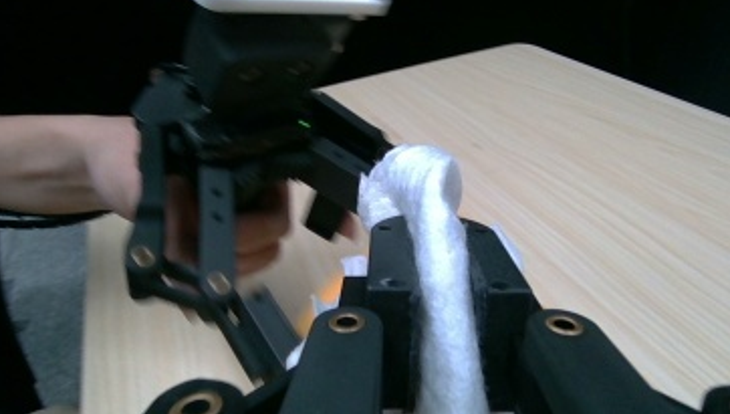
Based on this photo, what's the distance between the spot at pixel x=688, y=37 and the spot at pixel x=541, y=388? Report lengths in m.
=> About 1.711 metres
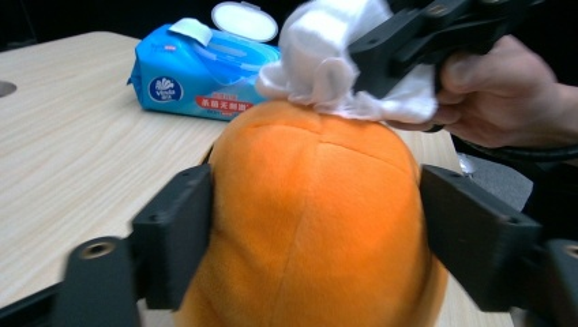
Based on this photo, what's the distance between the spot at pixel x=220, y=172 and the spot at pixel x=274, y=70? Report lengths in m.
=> About 0.043 metres
